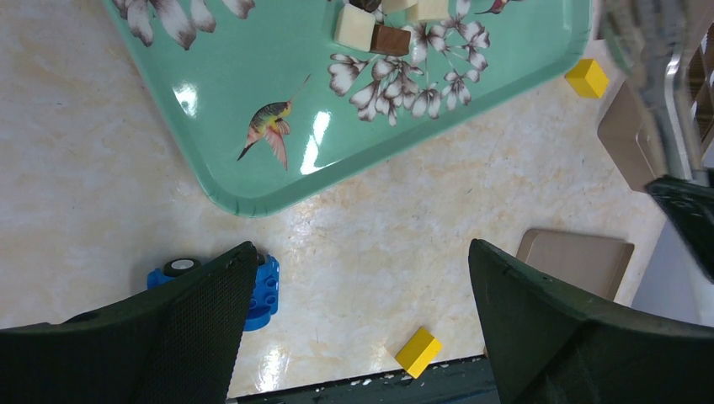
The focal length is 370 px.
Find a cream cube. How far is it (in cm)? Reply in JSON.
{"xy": [355, 20], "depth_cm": 26.7}
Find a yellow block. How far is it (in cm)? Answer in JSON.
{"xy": [418, 353], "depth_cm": 41.9}
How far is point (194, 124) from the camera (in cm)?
25.1
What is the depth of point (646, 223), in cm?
68.3
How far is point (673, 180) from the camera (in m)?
0.264
